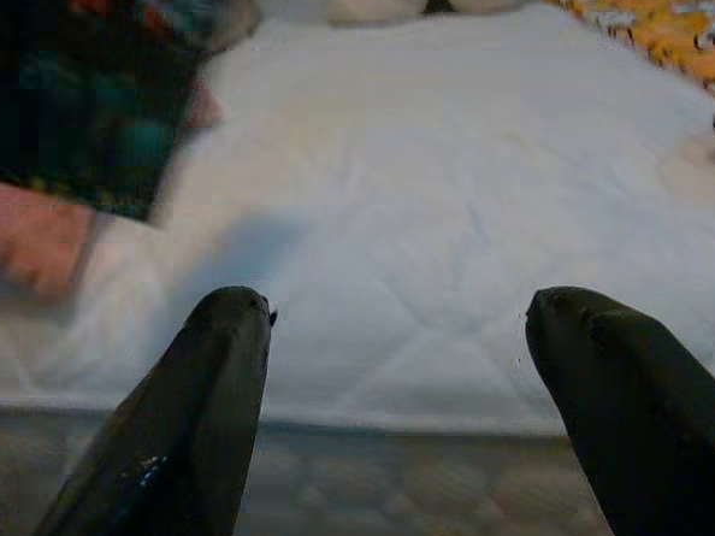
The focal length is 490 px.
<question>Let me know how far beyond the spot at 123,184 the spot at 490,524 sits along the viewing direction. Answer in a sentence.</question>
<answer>The distance from the camera to the spot at 490,524 minus the distance to the spot at 123,184 comes out to 111 mm.</answer>
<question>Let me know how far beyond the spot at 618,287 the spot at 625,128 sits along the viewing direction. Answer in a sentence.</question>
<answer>The distance from the camera to the spot at 625,128 minus the distance to the spot at 618,287 comes out to 183 mm.</answer>
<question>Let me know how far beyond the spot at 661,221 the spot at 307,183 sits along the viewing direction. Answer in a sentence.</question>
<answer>The distance from the camera to the spot at 307,183 minus the distance to the spot at 661,221 comes out to 105 mm.</answer>
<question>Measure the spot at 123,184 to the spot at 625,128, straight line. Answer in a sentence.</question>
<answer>The direct distance between the spot at 123,184 and the spot at 625,128 works out to 504 mm.</answer>
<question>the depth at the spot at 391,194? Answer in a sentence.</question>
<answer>In camera coordinates, the spot at 391,194 has a depth of 456 mm.</answer>
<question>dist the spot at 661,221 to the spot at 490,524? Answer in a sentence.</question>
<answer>Going straight from the spot at 661,221 to the spot at 490,524 covers 267 mm.</answer>
